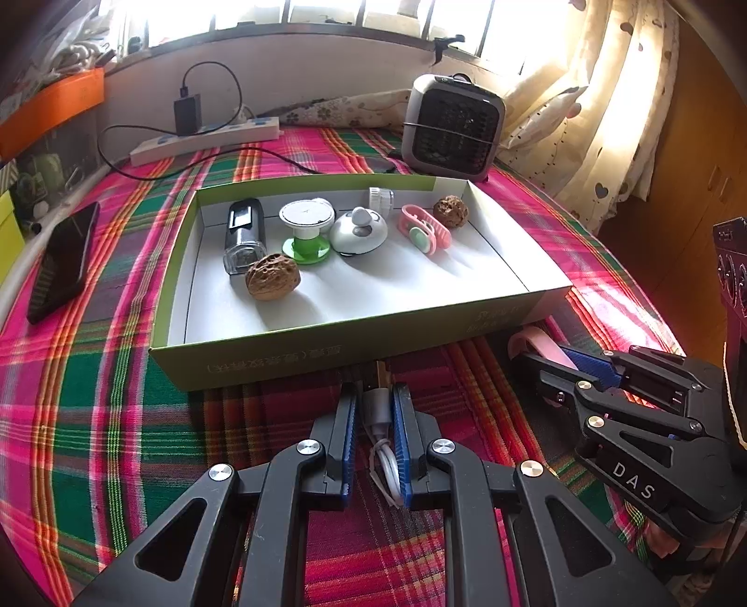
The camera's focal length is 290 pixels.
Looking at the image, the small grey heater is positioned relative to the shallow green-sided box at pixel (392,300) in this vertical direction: up.
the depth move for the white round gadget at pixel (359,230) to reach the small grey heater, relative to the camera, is farther
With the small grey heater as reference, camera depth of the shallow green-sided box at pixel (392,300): closer.
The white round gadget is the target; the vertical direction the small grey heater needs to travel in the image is down.
